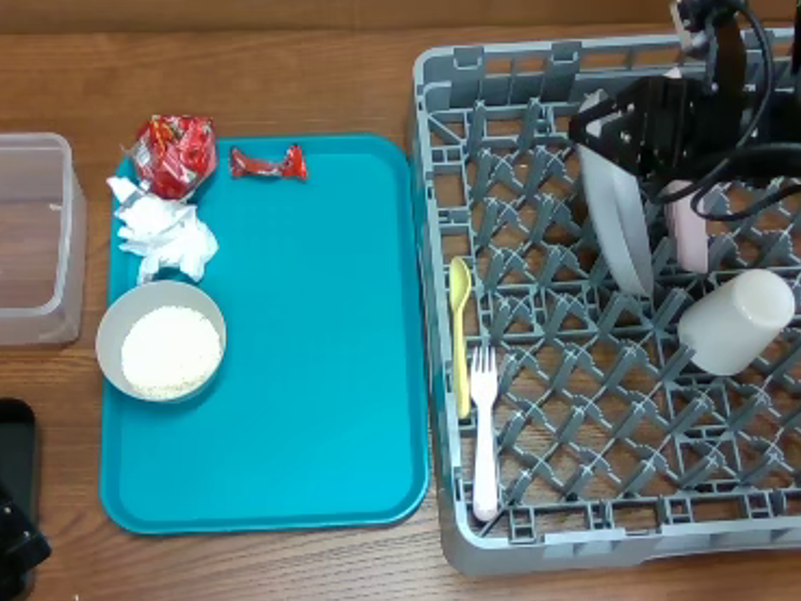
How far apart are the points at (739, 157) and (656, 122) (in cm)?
6.0
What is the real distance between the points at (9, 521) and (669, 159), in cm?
48.3
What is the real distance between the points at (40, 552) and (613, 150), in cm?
47.5
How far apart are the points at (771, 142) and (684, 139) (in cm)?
5.5
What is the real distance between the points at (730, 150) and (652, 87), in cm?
6.8
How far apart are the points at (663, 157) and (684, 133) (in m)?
0.022
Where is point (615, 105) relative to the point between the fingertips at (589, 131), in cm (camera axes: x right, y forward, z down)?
0.6, -5.6, -0.5
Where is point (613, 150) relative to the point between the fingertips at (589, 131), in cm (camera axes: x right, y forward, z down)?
0.6, -5.1, 2.6
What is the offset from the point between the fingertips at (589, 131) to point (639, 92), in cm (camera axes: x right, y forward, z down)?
1.7, -7.9, -0.8
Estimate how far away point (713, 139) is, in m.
0.673
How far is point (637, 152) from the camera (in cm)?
69.3
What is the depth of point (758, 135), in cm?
65.1
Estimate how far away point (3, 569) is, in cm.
57.1
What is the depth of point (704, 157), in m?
0.683
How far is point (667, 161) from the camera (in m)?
0.672
